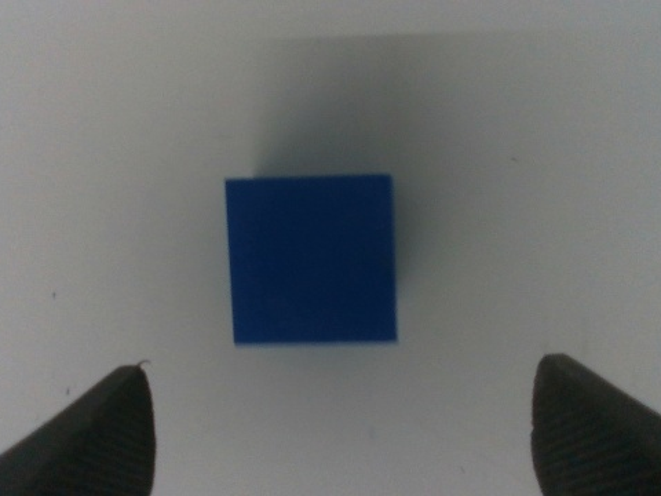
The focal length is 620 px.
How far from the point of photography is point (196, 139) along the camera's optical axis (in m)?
0.23

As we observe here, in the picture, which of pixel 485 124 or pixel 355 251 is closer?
pixel 355 251

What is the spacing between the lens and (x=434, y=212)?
0.23 m

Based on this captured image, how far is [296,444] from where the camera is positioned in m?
0.24

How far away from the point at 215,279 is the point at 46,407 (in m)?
0.09

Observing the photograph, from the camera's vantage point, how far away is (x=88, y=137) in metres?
0.24

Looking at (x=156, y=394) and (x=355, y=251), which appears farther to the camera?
(x=156, y=394)

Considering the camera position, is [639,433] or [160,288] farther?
[160,288]

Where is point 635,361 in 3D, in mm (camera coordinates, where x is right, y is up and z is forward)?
(114, -43, 237)

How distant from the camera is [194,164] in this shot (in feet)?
0.77

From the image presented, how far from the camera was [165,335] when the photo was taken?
9.54 inches

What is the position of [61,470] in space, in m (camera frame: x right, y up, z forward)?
(-0.036, -0.030, 0.083)

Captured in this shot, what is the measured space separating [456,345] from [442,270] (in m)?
0.03

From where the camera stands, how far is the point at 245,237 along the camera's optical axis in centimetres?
19.1

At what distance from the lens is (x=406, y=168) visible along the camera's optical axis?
234mm

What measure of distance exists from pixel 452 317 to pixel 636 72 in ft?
0.36

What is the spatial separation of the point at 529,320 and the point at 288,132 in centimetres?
11.5

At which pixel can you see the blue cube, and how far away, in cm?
(310, 259), 18.7 cm
